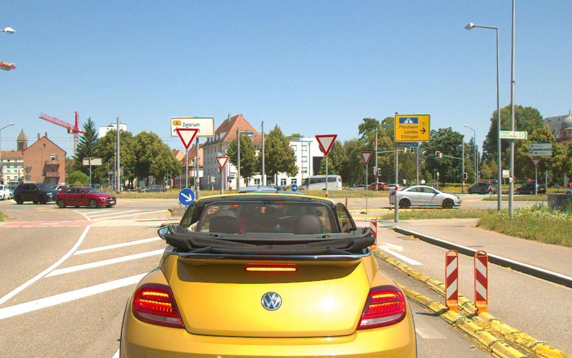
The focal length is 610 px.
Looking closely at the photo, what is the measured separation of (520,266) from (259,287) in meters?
9.65

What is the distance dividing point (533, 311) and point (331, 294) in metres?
5.24

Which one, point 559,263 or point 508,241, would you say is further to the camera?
point 508,241

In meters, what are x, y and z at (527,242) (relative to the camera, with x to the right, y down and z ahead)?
(6.04, 1.51, 15.30)

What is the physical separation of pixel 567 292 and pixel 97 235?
14395 millimetres

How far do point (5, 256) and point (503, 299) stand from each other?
11.0 metres

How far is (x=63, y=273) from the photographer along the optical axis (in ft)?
35.6

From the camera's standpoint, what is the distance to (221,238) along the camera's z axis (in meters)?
3.76

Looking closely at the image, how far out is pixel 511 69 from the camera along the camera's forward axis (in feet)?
69.3

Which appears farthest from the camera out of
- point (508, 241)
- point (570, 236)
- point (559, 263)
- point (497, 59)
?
point (497, 59)

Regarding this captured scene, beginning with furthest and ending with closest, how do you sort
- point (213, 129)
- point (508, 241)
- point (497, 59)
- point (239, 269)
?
1. point (497, 59)
2. point (213, 129)
3. point (508, 241)
4. point (239, 269)

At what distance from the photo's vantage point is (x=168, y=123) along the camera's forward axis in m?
25.1

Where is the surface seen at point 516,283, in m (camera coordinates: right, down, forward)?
(3.76, 1.62, 9.97)

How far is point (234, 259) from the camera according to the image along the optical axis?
337 centimetres

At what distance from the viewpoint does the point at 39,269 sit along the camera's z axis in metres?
11.4

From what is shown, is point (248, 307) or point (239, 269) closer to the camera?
point (248, 307)

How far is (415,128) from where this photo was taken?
85.0 feet

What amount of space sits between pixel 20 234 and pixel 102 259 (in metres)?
9.50

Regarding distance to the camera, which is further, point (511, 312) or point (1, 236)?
point (1, 236)

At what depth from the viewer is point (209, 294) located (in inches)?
132

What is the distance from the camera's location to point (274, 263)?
339 cm

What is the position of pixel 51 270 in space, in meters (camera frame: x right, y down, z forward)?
(-4.40, 1.64, 11.27)

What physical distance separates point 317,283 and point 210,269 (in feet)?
2.02
